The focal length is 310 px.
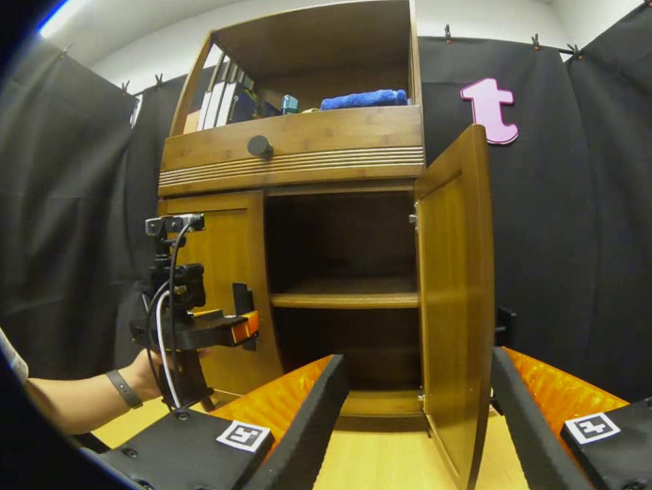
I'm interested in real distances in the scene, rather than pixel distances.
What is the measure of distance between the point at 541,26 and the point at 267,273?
179.1 cm

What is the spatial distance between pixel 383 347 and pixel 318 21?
1061mm

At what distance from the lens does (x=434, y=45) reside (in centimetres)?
88.5

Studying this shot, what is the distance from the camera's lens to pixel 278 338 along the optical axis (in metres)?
0.559

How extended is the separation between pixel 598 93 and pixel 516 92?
357 millimetres

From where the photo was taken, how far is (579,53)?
2.160 feet

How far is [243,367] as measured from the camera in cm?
58.0

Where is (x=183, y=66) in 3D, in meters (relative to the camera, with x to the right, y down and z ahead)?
(-1.013, -1.197, 1.434)

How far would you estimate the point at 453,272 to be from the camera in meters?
0.281

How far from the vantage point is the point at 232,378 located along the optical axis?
1.939 ft

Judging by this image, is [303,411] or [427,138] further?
[427,138]

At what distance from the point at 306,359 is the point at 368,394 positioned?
178 mm

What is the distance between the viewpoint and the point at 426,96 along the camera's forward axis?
88.7cm

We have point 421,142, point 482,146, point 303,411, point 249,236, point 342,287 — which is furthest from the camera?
point 342,287

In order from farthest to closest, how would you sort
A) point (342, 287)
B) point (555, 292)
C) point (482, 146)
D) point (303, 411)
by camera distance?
point (555, 292) > point (342, 287) > point (482, 146) > point (303, 411)

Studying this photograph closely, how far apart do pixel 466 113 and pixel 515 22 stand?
0.870m

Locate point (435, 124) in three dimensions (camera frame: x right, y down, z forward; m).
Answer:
(0.344, -0.456, 0.879)

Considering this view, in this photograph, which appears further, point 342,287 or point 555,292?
point 555,292

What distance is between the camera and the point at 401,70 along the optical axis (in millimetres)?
810

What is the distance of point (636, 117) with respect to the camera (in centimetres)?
49.9

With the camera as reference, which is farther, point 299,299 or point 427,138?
point 427,138

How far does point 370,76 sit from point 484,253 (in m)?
0.901

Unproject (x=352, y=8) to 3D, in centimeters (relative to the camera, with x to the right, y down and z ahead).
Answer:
(0.8, -71.2, 57.7)
